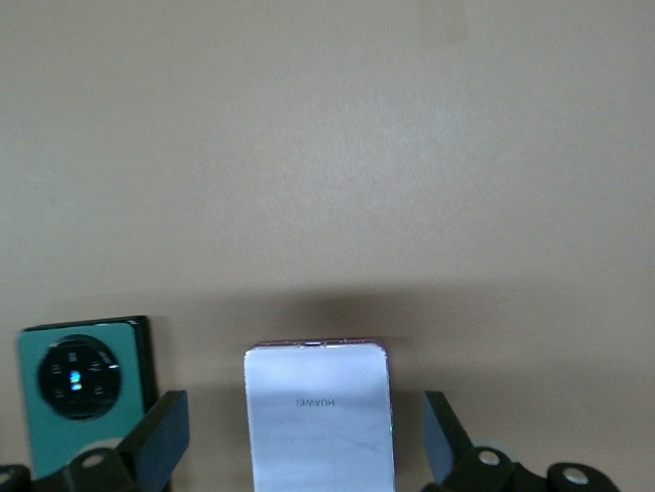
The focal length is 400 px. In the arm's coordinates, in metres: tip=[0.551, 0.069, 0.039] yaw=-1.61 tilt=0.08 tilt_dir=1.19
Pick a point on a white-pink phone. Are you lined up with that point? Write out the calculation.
White-pink phone: pixel (317, 416)
Where the gripper would land: (312, 379)
Gap right in the image ≈ 0.003 m
Gap up in the image ≈ -0.017 m
Image right, in the arm's axes = (cos(yaw), sin(yaw)) = (cos(-1.61), sin(-1.61)) = (-0.039, -0.999)
Image up, in the arm's axes = (-sin(yaw), cos(yaw)) = (0.999, -0.039)
Move = gap right × image right + gap up × image up = 0.003 × (-0.039, -0.999) + (-0.017) × (0.999, -0.039) = (-0.017, -0.002) m
Goal = tip + move = (0.551, 0.069) + (-0.017, -0.002) = (0.534, 0.067) m
Distance to move = √((-0.017)² + (-0.002)²) = 0.017 m
Lined up (within 0.02 m)? 0.017 < 0.02, so yes
